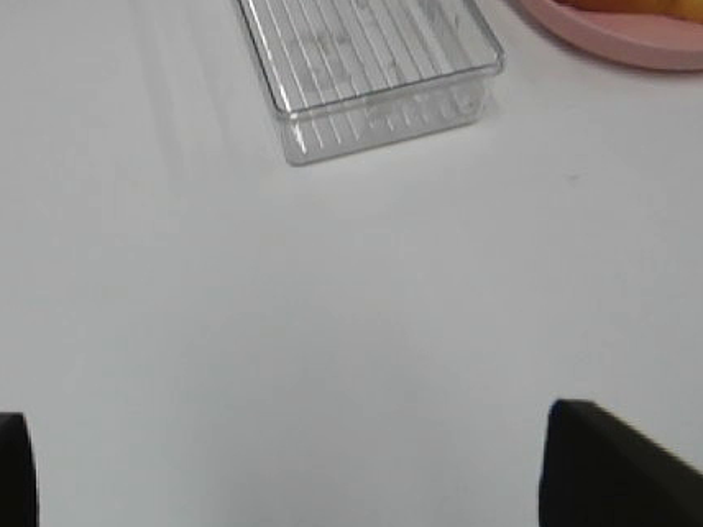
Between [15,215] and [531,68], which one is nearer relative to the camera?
[15,215]

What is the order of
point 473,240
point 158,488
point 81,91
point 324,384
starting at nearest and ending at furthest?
point 158,488 < point 324,384 < point 473,240 < point 81,91

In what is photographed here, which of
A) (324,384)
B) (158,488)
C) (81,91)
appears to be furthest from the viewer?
(81,91)

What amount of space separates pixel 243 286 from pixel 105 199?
0.10 m

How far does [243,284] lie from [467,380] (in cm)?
12.5

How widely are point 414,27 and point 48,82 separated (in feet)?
0.79

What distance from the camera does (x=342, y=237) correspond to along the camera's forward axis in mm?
447

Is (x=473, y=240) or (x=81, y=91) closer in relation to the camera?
(x=473, y=240)

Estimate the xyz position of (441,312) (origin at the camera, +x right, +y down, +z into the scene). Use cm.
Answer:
(4.6, 2.5, 42.3)

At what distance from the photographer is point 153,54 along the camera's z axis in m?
0.52

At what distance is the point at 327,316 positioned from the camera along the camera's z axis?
1.378 ft

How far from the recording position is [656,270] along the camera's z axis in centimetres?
44.1

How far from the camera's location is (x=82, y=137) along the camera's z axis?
482mm

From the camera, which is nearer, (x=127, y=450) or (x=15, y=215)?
(x=127, y=450)

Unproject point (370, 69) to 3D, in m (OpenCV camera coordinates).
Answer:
(0.012, -0.123, 0.517)

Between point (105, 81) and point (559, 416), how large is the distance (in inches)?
17.86

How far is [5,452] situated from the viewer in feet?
0.34

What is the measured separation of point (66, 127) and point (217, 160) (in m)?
0.10

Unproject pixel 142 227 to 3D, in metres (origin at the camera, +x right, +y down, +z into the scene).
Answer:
(-0.118, -0.020, 0.447)

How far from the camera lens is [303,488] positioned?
37.0cm

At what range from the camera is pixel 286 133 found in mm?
460

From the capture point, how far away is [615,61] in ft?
1.72

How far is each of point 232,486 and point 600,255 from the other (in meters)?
0.23
